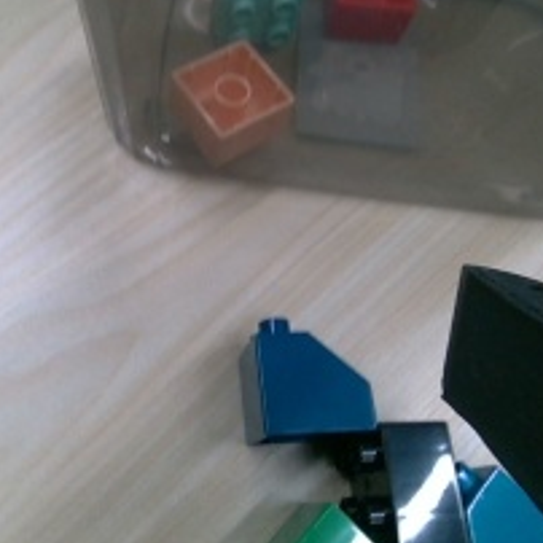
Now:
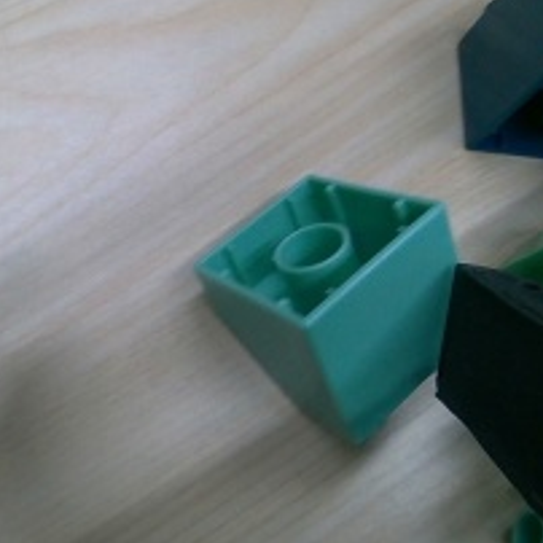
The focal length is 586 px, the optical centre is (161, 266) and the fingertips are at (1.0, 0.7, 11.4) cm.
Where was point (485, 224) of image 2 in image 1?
[262, 503]
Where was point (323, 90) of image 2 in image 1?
[145, 413]
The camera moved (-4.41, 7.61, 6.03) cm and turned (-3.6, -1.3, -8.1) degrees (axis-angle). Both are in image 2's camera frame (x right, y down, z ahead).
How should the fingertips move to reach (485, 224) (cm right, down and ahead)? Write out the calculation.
Same point in image 1: (262, 503)
Lens distortion: small
With the camera's turn undone = (262, 503) rotated by (3.6, 1.3, 8.1) degrees = (242, 474)
Disparity in y = 474 - 224 = 250 px
Pixels from centre = 474 - 266 = 208 px
Depth = (focal length × move down - pixels from centre × move ahead) / disparity = (586 × 7.61 - 208 × 6.03) / 250 = (4459.46 - 1254.24) / 250 = 3205.22 / 250 = 12.8 cm
Right of the camera = (x - centre x) × depth / focal length = (485 - 161) × 12.8 / 586 = 7.1 cm
Down from the camera = (y - centre y) × depth / focal length = (224 - 266) × 12.8 / 586 = -0.9 cm
Offset = (right, down, depth) - fingertips = (7.1, -0.9, 12.8) - (1.0, 0.7, 11.4) = (6.1, -1.6, 1.4) cm
Between the fingers? no
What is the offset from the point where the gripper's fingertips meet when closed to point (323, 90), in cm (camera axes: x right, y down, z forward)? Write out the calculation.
Same point in image 1: (145, 413)
Lens distortion: small
With the camera's turn undone = (145, 413) rotated by (3.6, 1.3, 8.1) degrees = (141, 372)
Disparity in y = 372 - 90 = 282 px
Pixels from centre = 372 - 266 = 106 px
Depth = (focal length × move down - pixels from centre × move ahead) / disparity = (586 × 7.61 - 106 × 6.03) / 282 = (4459.46 - 639.18) / 282 = 3820.28 / 282 = 13.5 cm
Right of the camera = (x - centre x) × depth / focal length = (323 - 161) × 13.5 / 586 = 3.7 cm
Down from the camera = (y - centre y) × depth / focal length = (90 - 266) × 13.5 / 586 = -4.1 cm
Offset = (right, down, depth) - fingertips = (3.7, -4.1, 13.5) - (1.0, 0.7, 11.4) = (2.7, -4.8, 2.1) cm
Between the fingers? no
